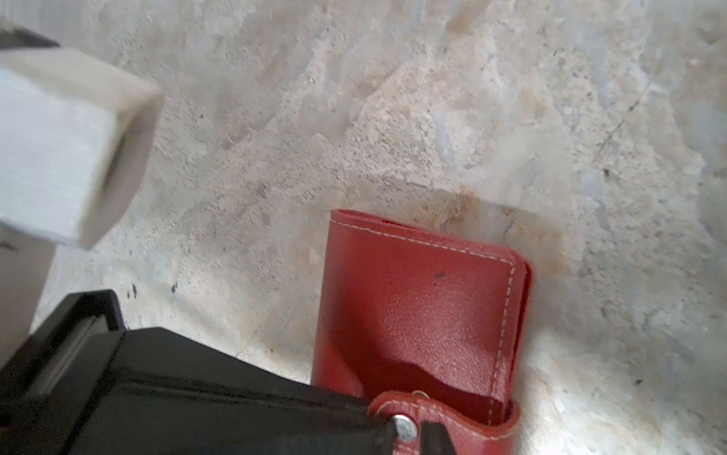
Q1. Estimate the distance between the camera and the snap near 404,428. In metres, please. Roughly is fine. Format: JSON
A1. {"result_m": 0.13}

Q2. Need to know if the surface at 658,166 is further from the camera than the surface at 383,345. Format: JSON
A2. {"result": false}

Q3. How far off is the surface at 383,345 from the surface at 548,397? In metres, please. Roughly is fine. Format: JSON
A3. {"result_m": 0.05}

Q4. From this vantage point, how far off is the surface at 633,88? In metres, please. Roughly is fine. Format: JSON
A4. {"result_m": 0.11}

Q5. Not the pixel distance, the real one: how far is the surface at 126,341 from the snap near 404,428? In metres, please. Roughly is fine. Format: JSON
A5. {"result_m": 0.09}

